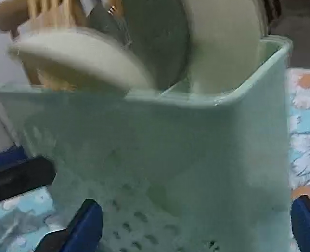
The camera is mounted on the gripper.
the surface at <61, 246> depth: 0.086m
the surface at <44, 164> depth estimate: 0.164m
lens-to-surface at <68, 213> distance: 0.205m
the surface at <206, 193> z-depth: 0.092m
